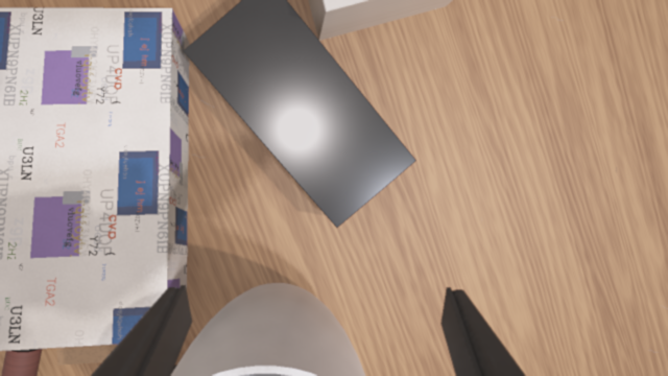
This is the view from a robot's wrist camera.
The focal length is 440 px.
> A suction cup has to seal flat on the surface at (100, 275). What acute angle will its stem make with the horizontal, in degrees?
73
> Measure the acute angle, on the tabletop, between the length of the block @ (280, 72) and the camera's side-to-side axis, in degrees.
50
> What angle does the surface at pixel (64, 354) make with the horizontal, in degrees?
0
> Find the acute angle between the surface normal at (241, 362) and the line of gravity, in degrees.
89
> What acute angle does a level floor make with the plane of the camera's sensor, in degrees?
8
